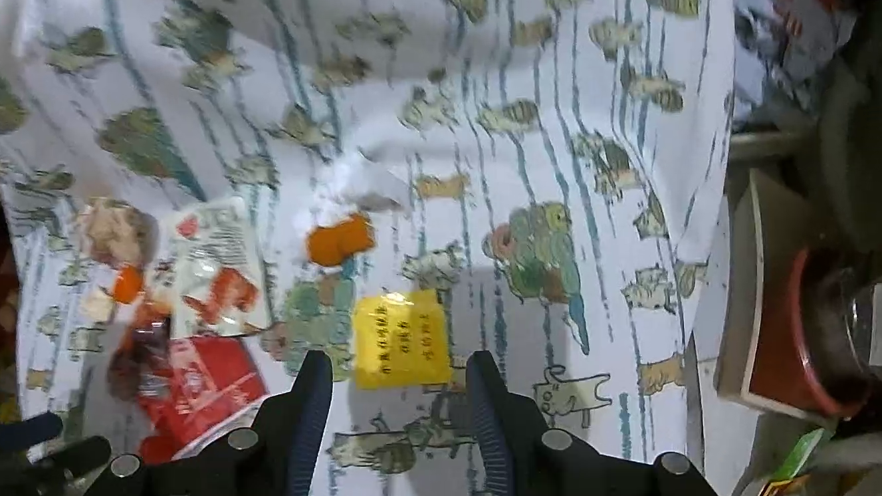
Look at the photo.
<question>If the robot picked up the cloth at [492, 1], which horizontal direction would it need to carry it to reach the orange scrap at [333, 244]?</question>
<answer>left</answer>
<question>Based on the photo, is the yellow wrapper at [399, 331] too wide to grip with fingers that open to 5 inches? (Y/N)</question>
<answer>N</answer>
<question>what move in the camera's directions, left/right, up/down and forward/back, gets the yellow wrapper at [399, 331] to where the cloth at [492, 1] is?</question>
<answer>right: 2.3 inches, then up: 8.3 inches, then back: 1.4 inches</answer>
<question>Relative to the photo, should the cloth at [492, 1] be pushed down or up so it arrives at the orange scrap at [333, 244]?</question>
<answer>down</answer>
